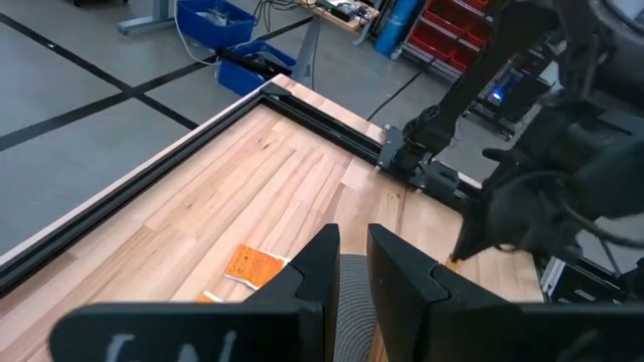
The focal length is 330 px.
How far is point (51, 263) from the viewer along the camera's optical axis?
360 mm

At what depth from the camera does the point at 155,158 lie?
1.668ft

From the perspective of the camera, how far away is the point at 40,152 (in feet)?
4.619

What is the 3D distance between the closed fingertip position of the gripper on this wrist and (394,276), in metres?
0.034

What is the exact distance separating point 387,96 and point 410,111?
0.286 meters

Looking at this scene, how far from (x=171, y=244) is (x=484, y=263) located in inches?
22.92

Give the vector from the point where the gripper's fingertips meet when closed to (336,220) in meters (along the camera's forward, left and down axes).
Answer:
(0.474, -0.011, 0.046)

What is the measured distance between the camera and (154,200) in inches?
18.42

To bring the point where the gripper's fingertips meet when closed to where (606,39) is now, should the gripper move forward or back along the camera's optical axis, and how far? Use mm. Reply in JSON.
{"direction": "forward", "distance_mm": 173}

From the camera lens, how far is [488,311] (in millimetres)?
42

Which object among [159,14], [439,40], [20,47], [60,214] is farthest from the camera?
[439,40]

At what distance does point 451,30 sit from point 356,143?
4098 millimetres

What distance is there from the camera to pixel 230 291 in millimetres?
419

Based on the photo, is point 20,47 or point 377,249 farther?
point 20,47

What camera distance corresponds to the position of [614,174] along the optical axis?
0.250m

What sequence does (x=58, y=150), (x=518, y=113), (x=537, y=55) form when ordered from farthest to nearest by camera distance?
(x=518, y=113) → (x=537, y=55) → (x=58, y=150)

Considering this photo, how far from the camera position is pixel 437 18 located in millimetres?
4081

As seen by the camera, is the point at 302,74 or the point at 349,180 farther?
the point at 302,74

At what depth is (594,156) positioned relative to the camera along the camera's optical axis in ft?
0.836

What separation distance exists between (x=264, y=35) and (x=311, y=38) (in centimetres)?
125.6

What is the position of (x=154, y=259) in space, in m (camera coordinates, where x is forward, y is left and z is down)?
(0.408, 0.215, 0.096)

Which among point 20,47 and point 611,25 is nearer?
point 611,25

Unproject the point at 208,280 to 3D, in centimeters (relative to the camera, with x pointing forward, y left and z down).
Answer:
(41.7, 14.9, 12.3)

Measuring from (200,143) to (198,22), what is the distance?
239.1 cm

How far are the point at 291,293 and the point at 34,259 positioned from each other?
0.420 m

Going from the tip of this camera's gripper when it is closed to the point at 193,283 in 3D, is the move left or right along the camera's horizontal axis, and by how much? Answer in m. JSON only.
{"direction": "left", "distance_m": 0.174}

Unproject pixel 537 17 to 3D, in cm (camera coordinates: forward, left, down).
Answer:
(47.2, -31.2, -24.4)
